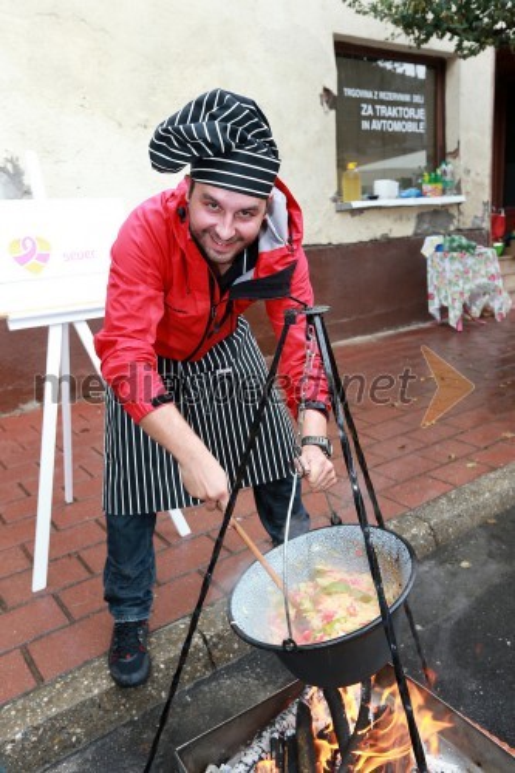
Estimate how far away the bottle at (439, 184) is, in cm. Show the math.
Endpoints: (437, 169), (435, 195)
Physical size ≈ 31.6 cm
Size in pixels = √((437 − 435)² + (195 − 169)²) = 26 px
Focal length ≈ 620 px
Distance = focal length × physical size ÷ size in pixels = 620 × 31.6 ÷ 26 = 753.5 cm
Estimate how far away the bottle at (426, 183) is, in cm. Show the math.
Endpoints: (426, 171), (424, 196)
Physical size ≈ 29.9 cm
Size in pixels = √((426 − 424)² + (196 − 171)²) = 25 px
Distance = focal length × physical size ÷ size in pixels = 620 × 29.9 ÷ 25 = 741.5 cm
